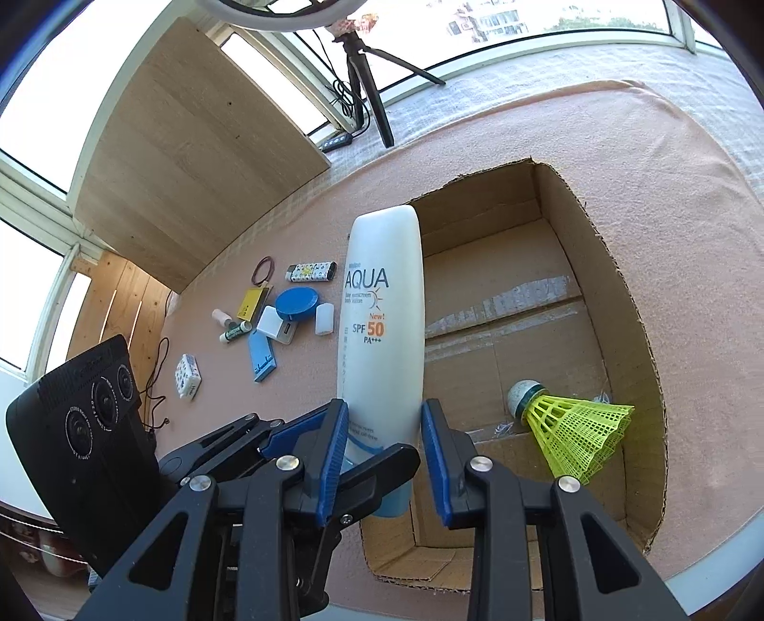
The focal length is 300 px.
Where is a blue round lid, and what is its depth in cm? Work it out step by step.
Location: (295, 305)
Edges: (276, 310), (318, 296)
Span in pixels = √((318 − 276)² + (310 − 296)²) = 44 px
Real span ≈ 4.9 cm
Distance from the camera = focal length × real span ÷ span in pixels = 300 × 4.9 ÷ 44 = 33.4 cm
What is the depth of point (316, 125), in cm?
47.6
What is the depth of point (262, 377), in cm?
33.2
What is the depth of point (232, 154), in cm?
38.5
